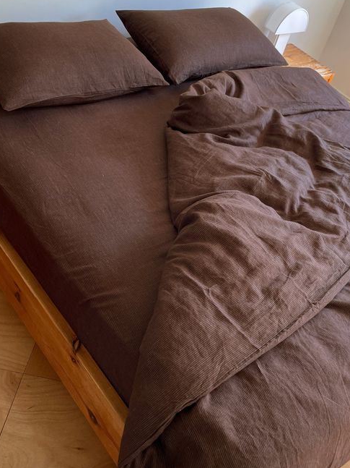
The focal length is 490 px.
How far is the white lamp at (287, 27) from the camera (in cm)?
261.5
